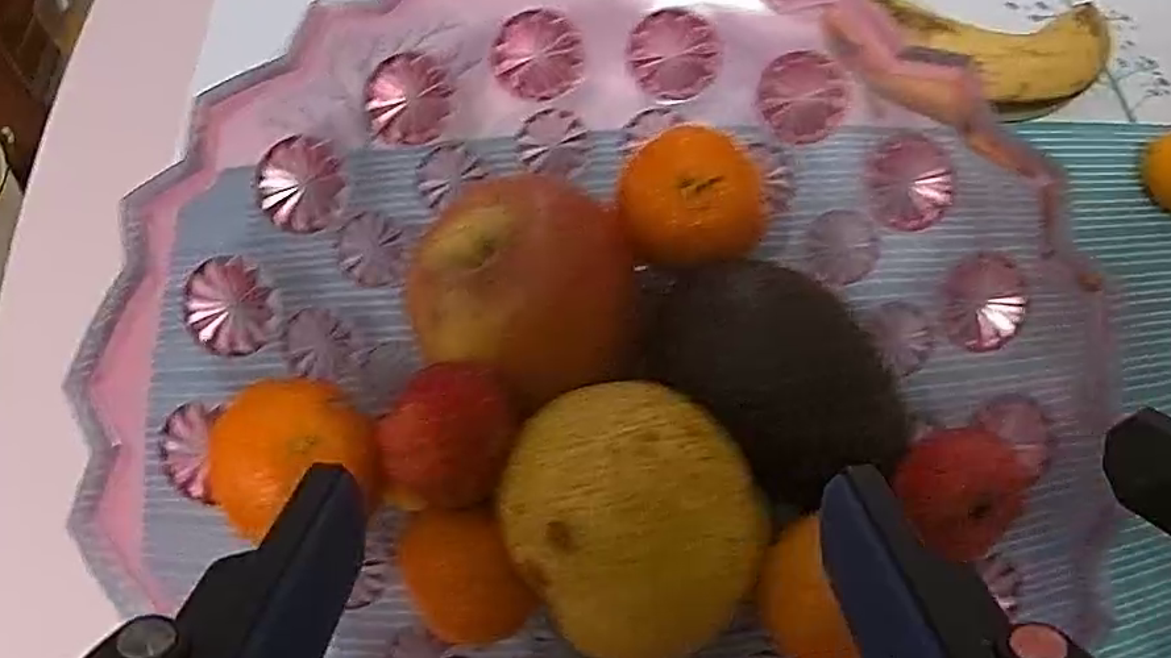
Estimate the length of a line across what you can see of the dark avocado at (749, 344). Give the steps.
True size ≈ 7.2 cm
Edges: (678, 274), (870, 464)
Apparent size = √((870 - 678)² + (464 - 274)²) = 270 px
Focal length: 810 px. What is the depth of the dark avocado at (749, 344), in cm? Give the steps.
Distance = focal length · true size / apparent size = 810 · 7.2 / 270 = 21.6 cm
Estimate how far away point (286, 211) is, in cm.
23.1
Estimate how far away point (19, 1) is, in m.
1.082
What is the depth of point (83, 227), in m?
0.280
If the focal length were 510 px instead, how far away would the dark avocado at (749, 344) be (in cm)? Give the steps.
Distance = focal length · true size / apparent size = 510 · 7.2 / 270 = 13.6 cm
